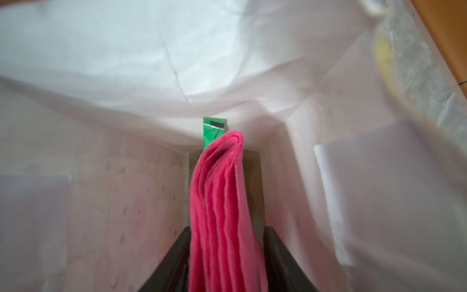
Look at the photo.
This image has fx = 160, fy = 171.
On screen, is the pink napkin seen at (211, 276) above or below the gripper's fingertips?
The pink napkin seen at (211, 276) appears below the gripper's fingertips in the photo.

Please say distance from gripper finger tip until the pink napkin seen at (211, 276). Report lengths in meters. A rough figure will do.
0.03 meters in a straight line.

